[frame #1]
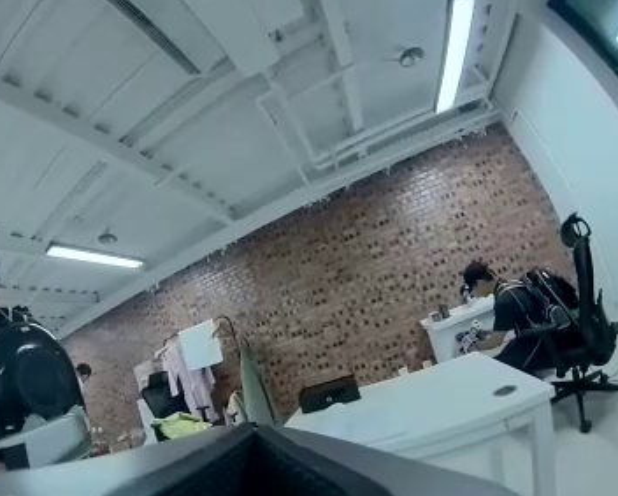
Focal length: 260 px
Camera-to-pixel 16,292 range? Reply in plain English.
The depth is 2.47 meters.
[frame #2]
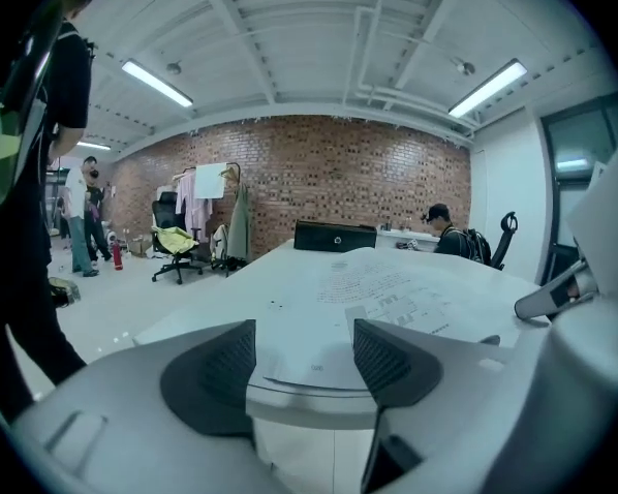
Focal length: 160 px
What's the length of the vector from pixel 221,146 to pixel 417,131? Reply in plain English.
3.17 meters
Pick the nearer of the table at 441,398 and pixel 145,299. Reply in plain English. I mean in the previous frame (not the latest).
The table at 441,398 is closest.
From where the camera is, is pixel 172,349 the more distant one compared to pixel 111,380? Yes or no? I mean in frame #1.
no
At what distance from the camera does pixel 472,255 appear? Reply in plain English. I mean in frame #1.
It's roughly 2.57 meters from the lens.
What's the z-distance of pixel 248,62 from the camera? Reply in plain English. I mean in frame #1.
1.42 meters or so.
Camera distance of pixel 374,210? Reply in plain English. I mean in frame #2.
The depth is 2.13 meters.
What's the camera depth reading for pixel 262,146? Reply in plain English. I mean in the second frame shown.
2.08 meters.
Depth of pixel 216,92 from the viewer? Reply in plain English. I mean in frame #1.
Looks like 1.85 meters.
